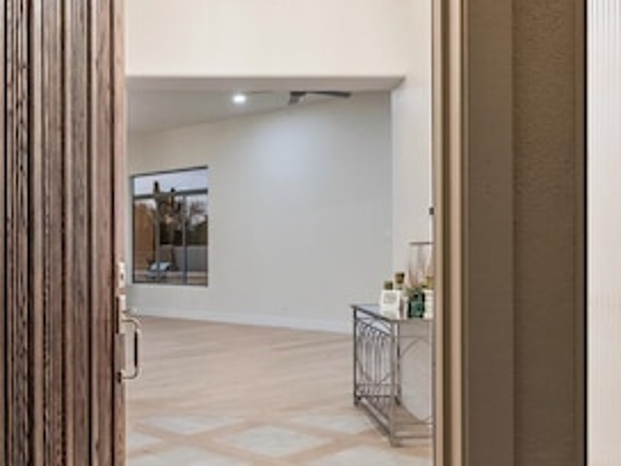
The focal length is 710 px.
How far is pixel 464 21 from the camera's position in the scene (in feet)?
5.10

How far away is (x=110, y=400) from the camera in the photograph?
98.0 inches

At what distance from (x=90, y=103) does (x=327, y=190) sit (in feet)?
26.7

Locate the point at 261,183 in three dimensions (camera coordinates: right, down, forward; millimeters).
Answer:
(-825, -764, 11177)

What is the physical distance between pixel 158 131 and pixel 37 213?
10.7m

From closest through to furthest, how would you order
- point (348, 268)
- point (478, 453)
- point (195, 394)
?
point (478, 453)
point (195, 394)
point (348, 268)

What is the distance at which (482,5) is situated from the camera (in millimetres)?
1558

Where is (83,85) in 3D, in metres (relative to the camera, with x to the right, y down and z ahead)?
(-0.79, -0.50, 2.37)

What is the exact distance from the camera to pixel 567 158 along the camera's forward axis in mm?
1581

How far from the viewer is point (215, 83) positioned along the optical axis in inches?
215

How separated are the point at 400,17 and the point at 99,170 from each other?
3550 mm

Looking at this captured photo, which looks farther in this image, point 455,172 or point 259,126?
point 259,126

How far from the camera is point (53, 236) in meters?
2.09

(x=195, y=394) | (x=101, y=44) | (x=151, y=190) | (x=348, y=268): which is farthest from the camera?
(x=151, y=190)

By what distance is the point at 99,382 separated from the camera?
7.86ft

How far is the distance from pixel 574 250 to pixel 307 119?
30.4 ft

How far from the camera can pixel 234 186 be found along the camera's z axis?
37.7 feet

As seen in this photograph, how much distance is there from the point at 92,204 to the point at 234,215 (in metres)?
9.11

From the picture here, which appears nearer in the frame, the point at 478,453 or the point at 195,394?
the point at 478,453

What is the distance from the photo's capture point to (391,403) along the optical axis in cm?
501

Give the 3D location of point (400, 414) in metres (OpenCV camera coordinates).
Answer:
(0.65, 1.37, 5.42)

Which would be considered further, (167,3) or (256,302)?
(256,302)

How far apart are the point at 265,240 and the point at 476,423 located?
9677 millimetres
